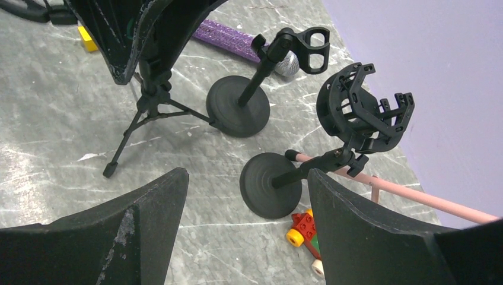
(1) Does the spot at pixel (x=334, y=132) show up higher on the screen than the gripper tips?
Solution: Yes
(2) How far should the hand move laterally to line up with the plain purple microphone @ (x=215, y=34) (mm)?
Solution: Left by 68 mm
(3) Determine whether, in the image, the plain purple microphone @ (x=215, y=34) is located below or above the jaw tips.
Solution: Above
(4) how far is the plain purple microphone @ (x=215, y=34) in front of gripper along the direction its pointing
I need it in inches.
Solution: Roughly 14.0 in
